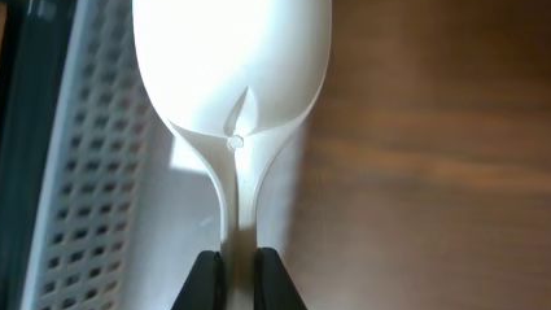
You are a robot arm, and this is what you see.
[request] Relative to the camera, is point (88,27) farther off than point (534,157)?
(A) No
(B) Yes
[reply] (A)
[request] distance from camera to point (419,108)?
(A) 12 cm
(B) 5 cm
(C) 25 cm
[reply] (C)
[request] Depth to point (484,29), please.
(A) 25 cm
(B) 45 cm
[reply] (A)
